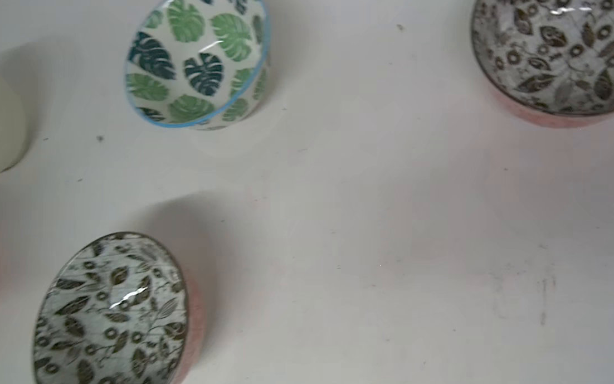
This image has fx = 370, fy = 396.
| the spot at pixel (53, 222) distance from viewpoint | 38.3 cm |
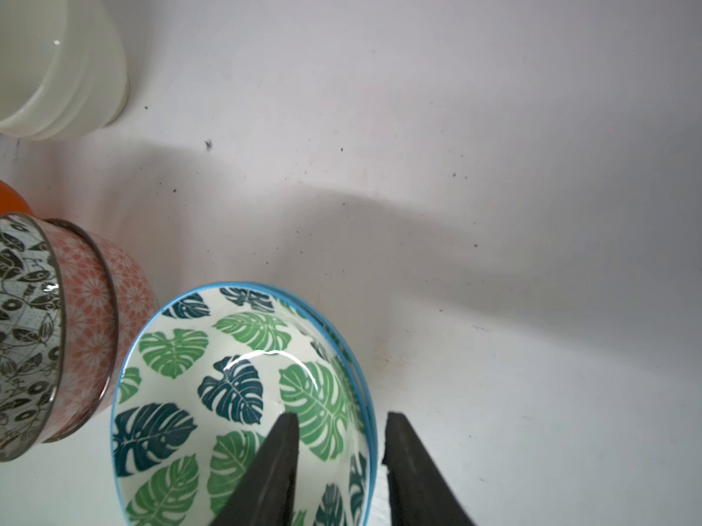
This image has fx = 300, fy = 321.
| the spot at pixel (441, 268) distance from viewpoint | 16.6 cm |
